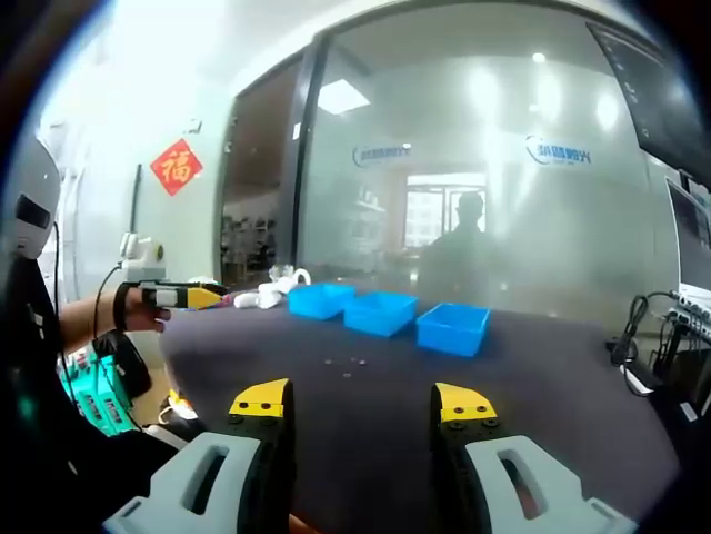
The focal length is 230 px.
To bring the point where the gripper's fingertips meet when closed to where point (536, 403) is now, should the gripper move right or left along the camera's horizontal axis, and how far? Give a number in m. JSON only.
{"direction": "right", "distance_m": 0.203}

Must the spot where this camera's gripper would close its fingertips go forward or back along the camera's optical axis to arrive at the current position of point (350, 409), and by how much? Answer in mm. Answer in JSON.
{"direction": "forward", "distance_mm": 106}

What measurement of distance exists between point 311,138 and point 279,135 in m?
0.33

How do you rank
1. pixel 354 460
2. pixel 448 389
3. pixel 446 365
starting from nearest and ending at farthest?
pixel 448 389 → pixel 354 460 → pixel 446 365

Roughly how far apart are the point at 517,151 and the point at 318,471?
85.6cm

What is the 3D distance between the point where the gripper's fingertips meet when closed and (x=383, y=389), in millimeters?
174

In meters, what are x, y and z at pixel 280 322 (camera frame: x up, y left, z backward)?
(-0.106, 0.197, -0.501)

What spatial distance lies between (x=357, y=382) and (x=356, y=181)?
30.08 inches

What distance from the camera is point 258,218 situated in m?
1.30

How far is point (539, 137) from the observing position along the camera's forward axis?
0.51 m

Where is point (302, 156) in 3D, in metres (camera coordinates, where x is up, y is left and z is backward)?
(0.552, 0.301, -0.968)

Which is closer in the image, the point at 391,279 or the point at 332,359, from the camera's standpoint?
the point at 332,359

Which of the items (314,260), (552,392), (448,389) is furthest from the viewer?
(314,260)

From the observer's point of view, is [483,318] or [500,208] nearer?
[483,318]

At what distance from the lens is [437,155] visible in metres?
0.69

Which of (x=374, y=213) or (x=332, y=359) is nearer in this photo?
(x=332, y=359)

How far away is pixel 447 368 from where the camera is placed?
1.075 feet

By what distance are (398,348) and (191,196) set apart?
1743 millimetres

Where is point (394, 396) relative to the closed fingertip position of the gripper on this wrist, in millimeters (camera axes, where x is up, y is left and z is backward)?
(-94, -22, -134)

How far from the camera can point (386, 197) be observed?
2.655 feet

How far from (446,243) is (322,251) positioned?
0.51 meters

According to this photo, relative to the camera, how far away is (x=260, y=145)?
1218mm

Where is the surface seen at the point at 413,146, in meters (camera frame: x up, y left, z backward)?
(0.452, -0.162, -0.730)

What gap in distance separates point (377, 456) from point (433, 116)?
91.3cm

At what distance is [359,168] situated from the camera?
850 millimetres

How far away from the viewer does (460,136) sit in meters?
0.64

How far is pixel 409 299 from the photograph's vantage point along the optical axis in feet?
1.88
